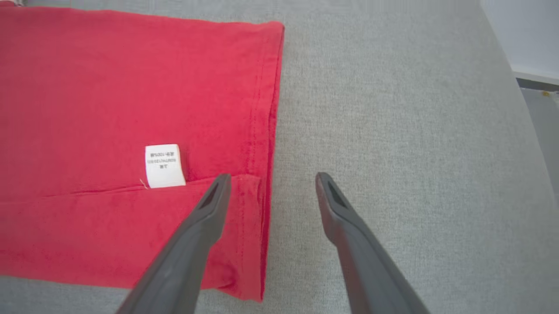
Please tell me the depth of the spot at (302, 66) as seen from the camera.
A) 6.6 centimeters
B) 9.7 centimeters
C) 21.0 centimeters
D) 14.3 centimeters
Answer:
C
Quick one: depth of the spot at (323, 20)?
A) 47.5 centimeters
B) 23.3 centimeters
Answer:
B
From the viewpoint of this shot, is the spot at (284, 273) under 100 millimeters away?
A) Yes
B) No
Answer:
B
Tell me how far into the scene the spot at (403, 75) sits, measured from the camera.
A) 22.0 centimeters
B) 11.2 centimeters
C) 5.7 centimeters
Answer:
A
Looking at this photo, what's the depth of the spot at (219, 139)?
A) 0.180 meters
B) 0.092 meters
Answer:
A
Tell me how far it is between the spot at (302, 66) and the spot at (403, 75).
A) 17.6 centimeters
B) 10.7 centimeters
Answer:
B
